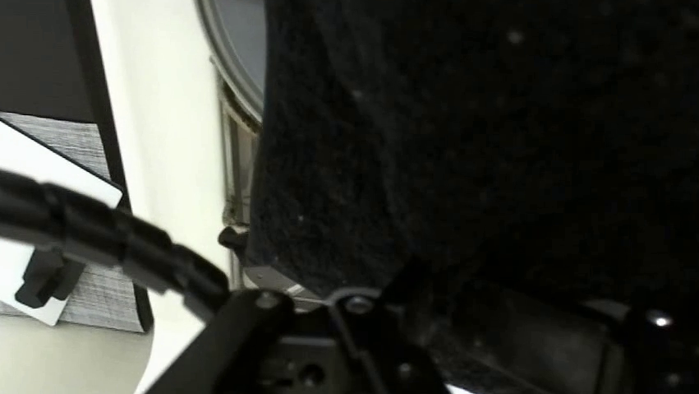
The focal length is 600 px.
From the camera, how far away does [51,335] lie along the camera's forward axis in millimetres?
822

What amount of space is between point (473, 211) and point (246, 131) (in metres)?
0.293

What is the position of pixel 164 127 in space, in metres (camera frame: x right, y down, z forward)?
(-0.128, -0.048, 0.416)

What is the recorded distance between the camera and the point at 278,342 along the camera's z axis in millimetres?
114

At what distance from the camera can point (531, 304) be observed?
0.458 feet

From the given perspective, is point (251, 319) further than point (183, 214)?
No

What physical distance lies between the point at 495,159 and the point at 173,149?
12.98 inches

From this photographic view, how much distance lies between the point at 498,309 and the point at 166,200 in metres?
0.356

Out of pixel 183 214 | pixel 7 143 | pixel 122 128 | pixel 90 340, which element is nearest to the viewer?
pixel 122 128

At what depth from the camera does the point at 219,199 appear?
0.449m

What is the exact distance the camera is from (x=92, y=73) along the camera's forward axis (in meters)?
0.591

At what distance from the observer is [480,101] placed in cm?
13.1

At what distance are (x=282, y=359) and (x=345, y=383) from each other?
0.051 ft

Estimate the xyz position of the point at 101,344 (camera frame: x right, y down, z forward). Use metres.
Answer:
(-0.342, 0.203, 0.815)

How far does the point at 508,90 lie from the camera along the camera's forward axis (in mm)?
129

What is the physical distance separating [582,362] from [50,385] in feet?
2.686

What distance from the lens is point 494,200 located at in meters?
0.143

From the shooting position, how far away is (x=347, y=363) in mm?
114

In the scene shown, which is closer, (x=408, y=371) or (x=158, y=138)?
(x=408, y=371)

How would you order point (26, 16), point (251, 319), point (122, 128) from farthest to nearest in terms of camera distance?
1. point (26, 16)
2. point (122, 128)
3. point (251, 319)

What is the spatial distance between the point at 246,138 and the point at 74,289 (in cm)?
48.8

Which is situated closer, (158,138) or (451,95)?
(451,95)

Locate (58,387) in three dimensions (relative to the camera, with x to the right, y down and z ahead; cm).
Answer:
(-37.8, 24.7, 76.5)
